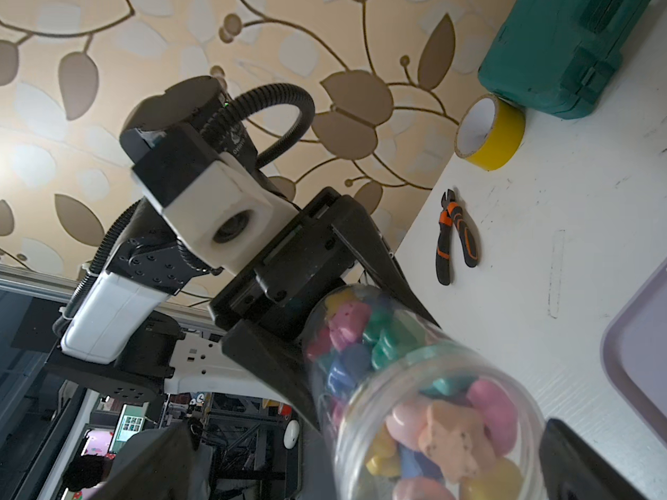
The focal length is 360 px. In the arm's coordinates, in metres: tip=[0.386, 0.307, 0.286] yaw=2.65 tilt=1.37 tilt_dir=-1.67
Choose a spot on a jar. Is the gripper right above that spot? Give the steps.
Jar: at (462, 463)
Going straight down, the gripper lands at: (374, 446)
Offset right in the image ≈ 0.005 m
Offset up in the image ≈ -0.003 m
Image right, in the arm's axes = (cos(yaw), sin(yaw)) = (cos(2.65), sin(2.65)) = (-0.882, 0.472)
Image up, in the arm's axes = (-sin(yaw), cos(yaw)) = (-0.472, -0.882)
Move = offset right × image right + offset up × image up = 0.005 × (-0.882, 0.472) + (-0.003) × (-0.472, -0.882) = (-0.003, 0.005) m
Goal = tip + move = (0.386, 0.307) + (-0.003, 0.005) = (0.383, 0.312) m
Distance to move = √((-0.003)² + 0.005²) = 0.006 m
Lined up (within 0.02 m)? 0.006 < 0.02, so yes
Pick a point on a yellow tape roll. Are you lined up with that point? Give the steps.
Yellow tape roll: at (491, 132)
Going straight down, the gripper lands at: (374, 446)
Offset right in the image ≈ -0.074 m, ignoring height (the point only appears right of the landing spot because of the viewpoint)
Offset up in the image ≈ 0.374 m
Image right, in the arm's axes = (cos(yaw), sin(yaw)) = (cos(2.65), sin(2.65)) = (-0.882, 0.472)
Image up, in the arm's axes = (-sin(yaw), cos(yaw)) = (-0.472, -0.882)
Move = offset right × image right + offset up × image up = -0.074 × (-0.882, 0.472) + 0.374 × (-0.472, -0.882) = (-0.111, -0.365) m
Goal = tip + move = (0.386, 0.307) + (-0.111, -0.365) = (0.275, -0.058) m
Distance to move = √((-0.111)² + (-0.365)²) = 0.382 m
Lined up (within 0.02 m)? 0.382 ≥ 0.02, so no
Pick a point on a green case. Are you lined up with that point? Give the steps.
Green case: at (551, 61)
Going straight down, the gripper lands at: (374, 446)
Offset right in the image ≈ 0.023 m
Offset up in the image ≈ 0.362 m
Image right, in the arm's axes = (cos(yaw), sin(yaw)) = (cos(2.65), sin(2.65)) = (-0.882, 0.472)
Image up, in the arm's axes = (-sin(yaw), cos(yaw)) = (-0.472, -0.882)
Move = offset right × image right + offset up × image up = 0.023 × (-0.882, 0.472) + 0.362 × (-0.472, -0.882) = (-0.191, -0.308) m
Goal = tip + move = (0.386, 0.307) + (-0.191, -0.308) = (0.195, -0.001) m
Distance to move = √((-0.191)² + (-0.308)²) = 0.362 m
Lined up (within 0.02 m)? 0.362 ≥ 0.02, so no
